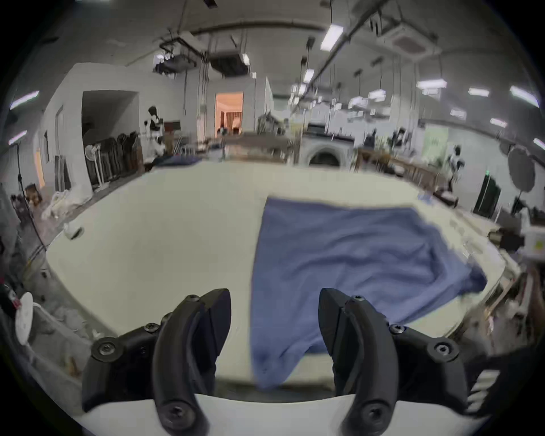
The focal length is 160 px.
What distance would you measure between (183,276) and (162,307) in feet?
0.24

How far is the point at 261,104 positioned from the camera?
5.30m

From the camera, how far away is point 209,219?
1.366ft

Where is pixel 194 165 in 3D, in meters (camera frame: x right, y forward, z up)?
(-0.492, 0.910, 0.332)

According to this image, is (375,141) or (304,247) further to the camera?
(375,141)

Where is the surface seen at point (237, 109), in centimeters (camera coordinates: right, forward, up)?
(-140.8, 536.6, 433.0)

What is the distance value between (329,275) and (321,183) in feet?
1.85

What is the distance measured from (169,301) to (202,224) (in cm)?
22.4

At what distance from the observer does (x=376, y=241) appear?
1.206 ft

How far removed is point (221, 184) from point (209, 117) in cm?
662.0

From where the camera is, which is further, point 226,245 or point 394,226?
point 394,226

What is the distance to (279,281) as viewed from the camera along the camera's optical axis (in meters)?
0.27

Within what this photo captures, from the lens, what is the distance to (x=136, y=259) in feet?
0.88

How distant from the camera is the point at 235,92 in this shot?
499.2 centimetres

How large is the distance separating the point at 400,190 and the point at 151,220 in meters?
1.25

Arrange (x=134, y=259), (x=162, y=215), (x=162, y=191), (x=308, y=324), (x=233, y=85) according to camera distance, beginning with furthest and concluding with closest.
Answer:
(x=233, y=85) > (x=162, y=191) > (x=162, y=215) > (x=134, y=259) > (x=308, y=324)

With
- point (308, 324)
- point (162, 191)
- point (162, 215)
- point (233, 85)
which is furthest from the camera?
point (233, 85)

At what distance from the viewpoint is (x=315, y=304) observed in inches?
9.08

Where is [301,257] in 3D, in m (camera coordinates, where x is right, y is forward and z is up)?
(0.059, 0.320, -0.079)

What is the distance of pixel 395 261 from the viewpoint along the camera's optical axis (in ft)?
0.99

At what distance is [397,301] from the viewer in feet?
0.70

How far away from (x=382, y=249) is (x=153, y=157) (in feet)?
13.88

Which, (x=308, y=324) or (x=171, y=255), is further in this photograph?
(x=171, y=255)
